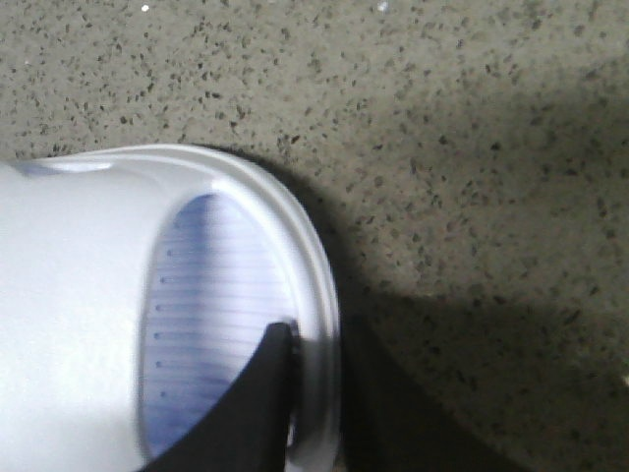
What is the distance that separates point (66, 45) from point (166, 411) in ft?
0.480

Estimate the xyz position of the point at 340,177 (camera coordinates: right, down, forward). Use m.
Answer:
(0.007, -0.015, 0.146)

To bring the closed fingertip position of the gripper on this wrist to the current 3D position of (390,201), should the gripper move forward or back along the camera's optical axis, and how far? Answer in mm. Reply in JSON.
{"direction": "forward", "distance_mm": 23}

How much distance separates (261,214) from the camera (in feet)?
0.407

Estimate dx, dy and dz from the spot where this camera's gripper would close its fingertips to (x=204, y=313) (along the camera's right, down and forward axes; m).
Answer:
(-0.032, -0.008, 0.014)

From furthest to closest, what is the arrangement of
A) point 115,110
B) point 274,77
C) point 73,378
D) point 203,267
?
1. point 115,110
2. point 274,77
3. point 203,267
4. point 73,378

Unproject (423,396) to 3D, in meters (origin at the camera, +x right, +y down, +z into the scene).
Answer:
(0.017, 0.028, 0.080)

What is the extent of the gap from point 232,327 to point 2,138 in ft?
0.451

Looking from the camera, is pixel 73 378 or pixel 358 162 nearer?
pixel 73 378

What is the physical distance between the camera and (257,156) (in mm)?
156

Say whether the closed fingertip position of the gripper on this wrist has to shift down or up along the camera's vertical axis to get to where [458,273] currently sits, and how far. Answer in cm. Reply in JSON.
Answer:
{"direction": "up", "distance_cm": 1.9}

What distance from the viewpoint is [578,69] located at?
0.417 feet

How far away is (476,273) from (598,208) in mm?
34

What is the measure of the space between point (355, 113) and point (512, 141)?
4.6 cm

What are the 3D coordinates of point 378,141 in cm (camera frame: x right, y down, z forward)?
(1.8, -2.5, 14.3)

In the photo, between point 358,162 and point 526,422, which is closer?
point 526,422

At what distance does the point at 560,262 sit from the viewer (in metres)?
0.124

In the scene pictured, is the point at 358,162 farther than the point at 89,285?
Yes

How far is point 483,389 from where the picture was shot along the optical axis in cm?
12.7

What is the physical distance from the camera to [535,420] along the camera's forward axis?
12.2cm

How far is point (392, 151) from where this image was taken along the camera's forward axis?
0.464 ft

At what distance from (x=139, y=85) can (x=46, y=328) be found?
97mm

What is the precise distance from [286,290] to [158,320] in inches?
1.40

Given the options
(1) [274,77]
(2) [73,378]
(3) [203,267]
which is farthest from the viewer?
(1) [274,77]

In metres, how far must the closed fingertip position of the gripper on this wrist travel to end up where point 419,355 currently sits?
0.032

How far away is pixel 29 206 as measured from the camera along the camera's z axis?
12.5cm

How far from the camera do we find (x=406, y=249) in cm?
13.7
